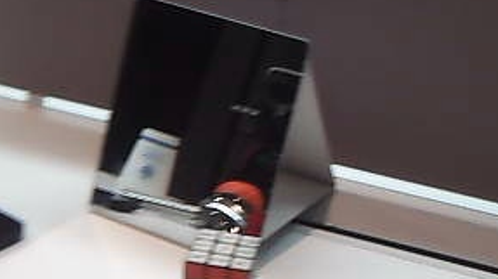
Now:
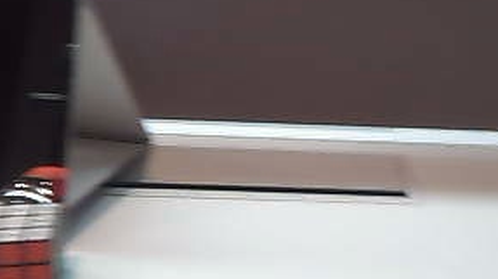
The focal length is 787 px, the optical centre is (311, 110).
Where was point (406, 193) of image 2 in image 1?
out of view
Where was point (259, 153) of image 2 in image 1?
[430, 216]
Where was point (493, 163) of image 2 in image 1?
out of view
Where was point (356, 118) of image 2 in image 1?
out of view
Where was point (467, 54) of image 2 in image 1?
out of view
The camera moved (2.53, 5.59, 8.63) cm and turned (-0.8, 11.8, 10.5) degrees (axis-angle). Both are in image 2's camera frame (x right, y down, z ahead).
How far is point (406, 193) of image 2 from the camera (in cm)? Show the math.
In image 1: out of view, so can't triangulate
Depth by eye ≈ 79.3 cm
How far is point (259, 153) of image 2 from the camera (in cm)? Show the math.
In image 1: (430, 216)
Lens distortion: small
With the camera's turn undone = (430, 216) rotated by (0.8, -11.8, -10.5) degrees = (284, 195)
Shift in y = 195 - 153 = 42 px
Pixels from centre = 195 - 110 = 85 px
Depth = (focal length · move down - pixels from centre · move ahead) / shift = (787 · 5.59 - 85 · 8.63) / 42 = (4399.33 - 733.55) / 42 = 3665.78 / 42 = 87.3 cm
